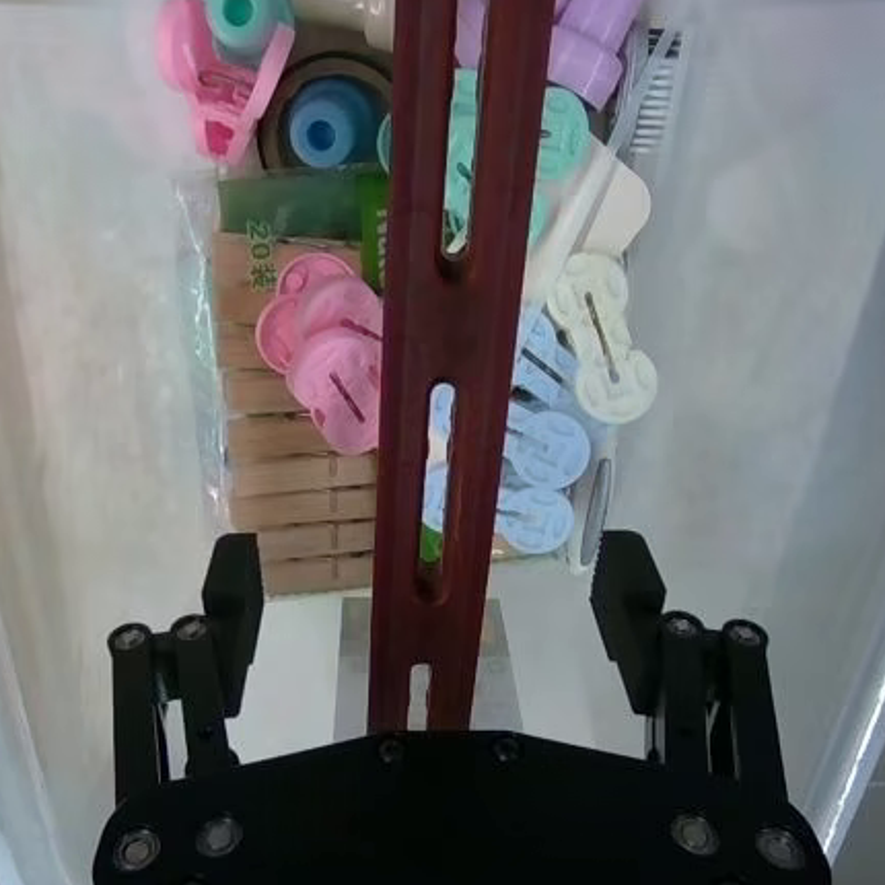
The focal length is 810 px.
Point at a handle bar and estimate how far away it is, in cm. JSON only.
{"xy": [447, 289], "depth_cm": 12.3}
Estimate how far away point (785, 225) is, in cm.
26.9
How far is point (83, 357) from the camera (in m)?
0.293
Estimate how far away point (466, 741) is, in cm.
12.2
